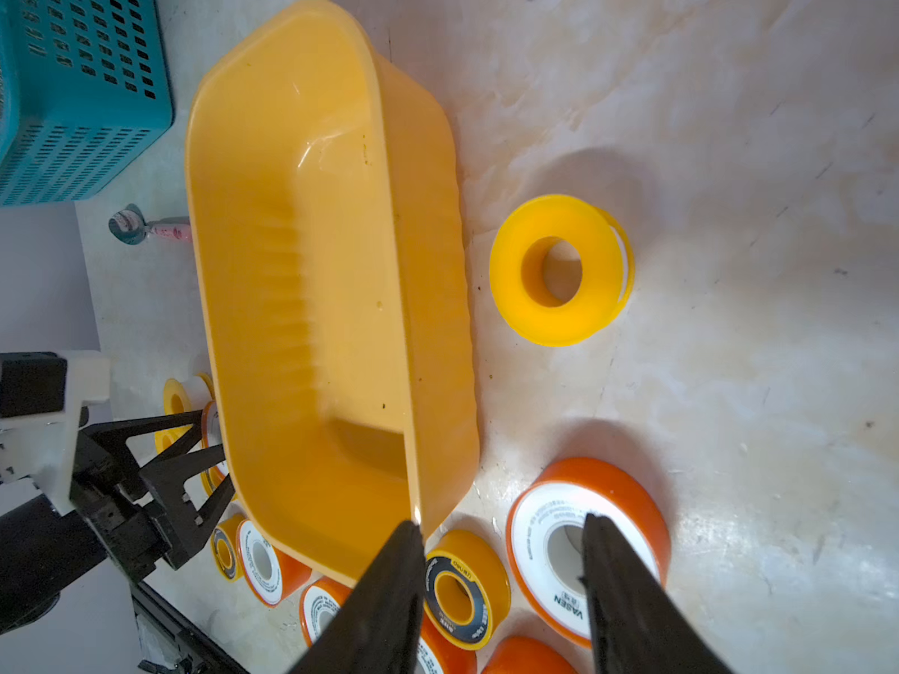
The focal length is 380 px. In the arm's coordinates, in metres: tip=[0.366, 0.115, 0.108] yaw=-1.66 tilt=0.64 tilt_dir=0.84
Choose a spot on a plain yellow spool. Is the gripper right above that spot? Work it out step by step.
Plain yellow spool: pixel (555, 218)
Going straight down, the gripper lands at: (613, 425)
Gap right in the picture ≈ -0.018 m
Gap up in the picture ≈ 0.086 m
Picture right, in the arm's axes = (cos(yaw), sin(yaw)) = (cos(-1.66), sin(-1.66)) = (-0.089, -0.996)
Picture up, in the arm's axes = (-sin(yaw), cos(yaw)) = (0.996, -0.089)
Move = gap right × picture right + gap up × picture up = -0.018 × (-0.089, -0.996) + 0.086 × (0.996, -0.089) = (0.087, 0.010) m
Target = tip + move = (0.366, 0.115) + (0.087, 0.010) = (0.453, 0.125) m
Distance to move = √(0.087² + 0.010²) = 0.088 m
Lined up (within 0.02 m)? 0.088 ≥ 0.02, so no
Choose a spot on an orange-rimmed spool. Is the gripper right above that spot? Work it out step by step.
Orange-rimmed spool: pixel (577, 487)
Going straight down, the gripper lands at: (613, 425)
Gap right in the picture ≈ -0.008 m
Gap up in the picture ≈ -0.021 m
Picture right, in the arm's axes = (cos(yaw), sin(yaw)) = (cos(-1.66), sin(-1.66)) = (-0.089, -0.996)
Picture up, in the arm's axes = (-sin(yaw), cos(yaw)) = (0.996, -0.089)
Move = gap right × picture right + gap up × picture up = -0.008 × (-0.089, -0.996) + (-0.021) × (0.996, -0.089) = (-0.020, 0.010) m
Target = tip + move = (0.366, 0.115) + (-0.020, 0.010) = (0.346, 0.125) m
Distance to move = √((-0.020)² + 0.010²) = 0.022 m
Lined up (within 0.02 m)? 0.022 ≥ 0.02, so no
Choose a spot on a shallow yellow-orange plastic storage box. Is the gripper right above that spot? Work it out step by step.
Shallow yellow-orange plastic storage box: pixel (322, 192)
Going straight down, the gripper lands at: (613, 425)
Gap right in the picture ≈ -0.199 m
Gap up in the picture ≈ 0.119 m
Picture right, in the arm's axes = (cos(yaw), sin(yaw)) = (cos(-1.66), sin(-1.66)) = (-0.089, -0.996)
Picture up, in the arm's axes = (-sin(yaw), cos(yaw)) = (0.996, -0.089)
Move = gap right × picture right + gap up × picture up = -0.199 × (-0.089, -0.996) + 0.119 × (0.996, -0.089) = (0.136, 0.188) m
Target = tip + move = (0.366, 0.115) + (0.136, 0.188) = (0.502, 0.303) m
Distance to move = √(0.136² + 0.188²) = 0.232 m
Lined up (within 0.02 m)? 0.232 ≥ 0.02, so no
